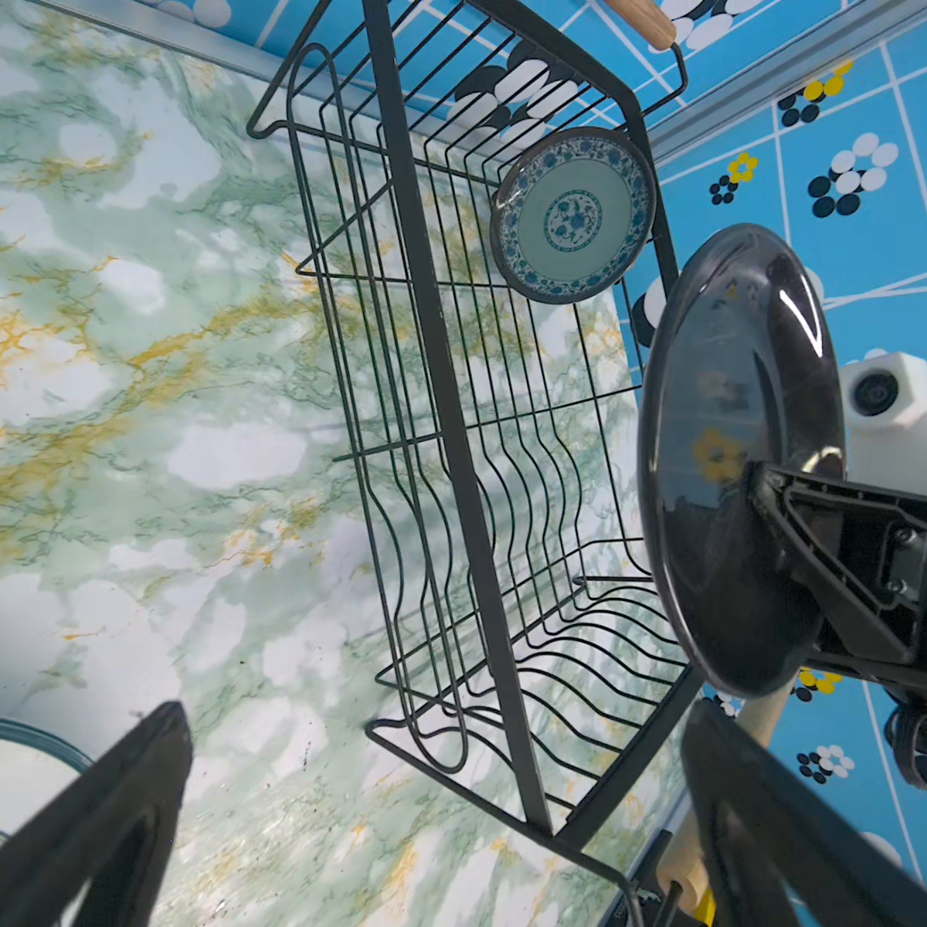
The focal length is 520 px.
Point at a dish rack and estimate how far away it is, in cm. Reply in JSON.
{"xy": [542, 680], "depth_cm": 49.0}
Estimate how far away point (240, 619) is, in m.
0.306
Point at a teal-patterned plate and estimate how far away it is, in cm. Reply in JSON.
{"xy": [578, 201], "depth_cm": 48.7}
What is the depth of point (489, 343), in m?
0.513
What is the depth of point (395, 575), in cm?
39.0
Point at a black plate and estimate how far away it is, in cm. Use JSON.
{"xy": [743, 403], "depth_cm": 20.6}
